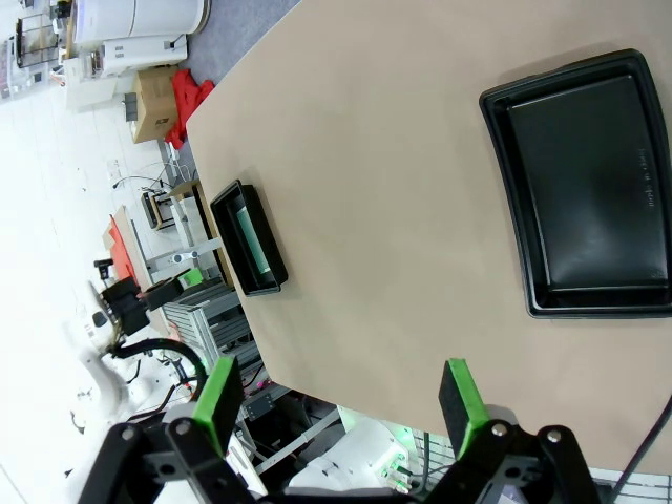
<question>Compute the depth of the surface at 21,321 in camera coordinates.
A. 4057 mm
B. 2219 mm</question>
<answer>B</answer>
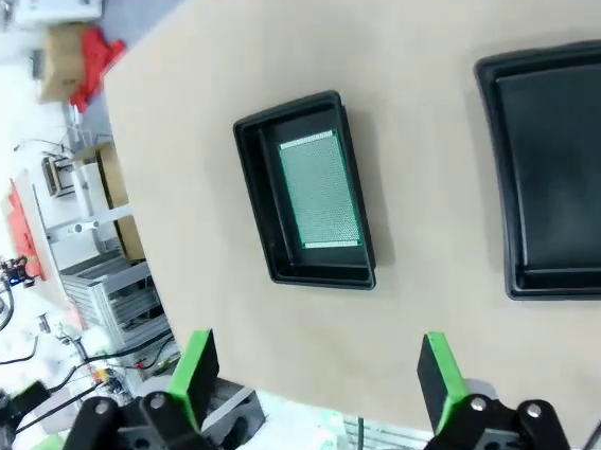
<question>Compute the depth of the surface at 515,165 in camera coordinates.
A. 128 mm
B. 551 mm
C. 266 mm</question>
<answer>C</answer>
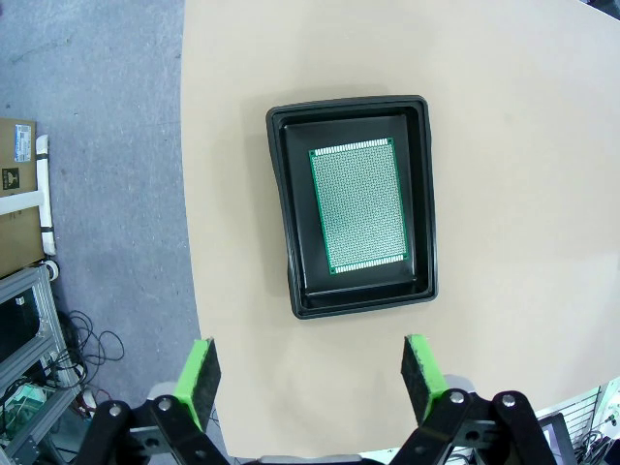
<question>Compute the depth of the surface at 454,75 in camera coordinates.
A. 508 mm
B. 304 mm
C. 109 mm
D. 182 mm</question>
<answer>B</answer>
